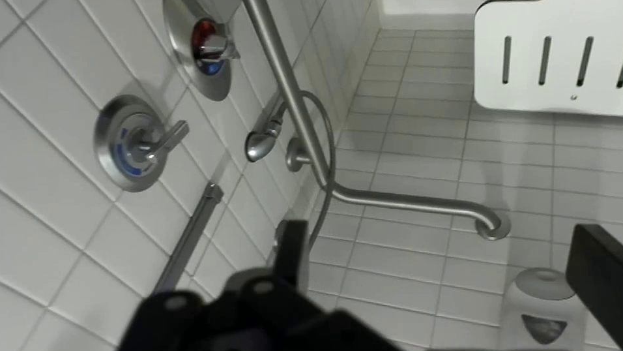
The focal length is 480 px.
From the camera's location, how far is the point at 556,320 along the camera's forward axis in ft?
2.730

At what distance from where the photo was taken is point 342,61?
136.2cm

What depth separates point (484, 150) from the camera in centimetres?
123.0

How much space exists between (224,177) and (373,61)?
870 mm

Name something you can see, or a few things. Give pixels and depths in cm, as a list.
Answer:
- slatted white seat [585, 44]: 102.7 cm

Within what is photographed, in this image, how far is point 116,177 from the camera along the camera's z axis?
637 millimetres

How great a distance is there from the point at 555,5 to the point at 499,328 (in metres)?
0.681

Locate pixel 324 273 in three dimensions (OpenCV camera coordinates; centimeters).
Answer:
(3.2, 23.1, 112.1)

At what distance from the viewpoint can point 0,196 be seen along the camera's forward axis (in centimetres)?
50.9

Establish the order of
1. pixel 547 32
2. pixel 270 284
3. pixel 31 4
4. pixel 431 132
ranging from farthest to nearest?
pixel 431 132 → pixel 547 32 → pixel 31 4 → pixel 270 284

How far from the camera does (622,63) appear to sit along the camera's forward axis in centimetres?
103.4

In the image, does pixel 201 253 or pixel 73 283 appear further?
pixel 201 253

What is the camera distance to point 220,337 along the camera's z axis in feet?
0.359

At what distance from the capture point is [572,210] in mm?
1067

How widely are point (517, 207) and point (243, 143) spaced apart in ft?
2.174

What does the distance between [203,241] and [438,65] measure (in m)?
0.980

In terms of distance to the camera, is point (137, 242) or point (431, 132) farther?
point (431, 132)

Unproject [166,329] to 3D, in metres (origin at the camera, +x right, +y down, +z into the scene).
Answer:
(-0.029, 0.031, 0.098)
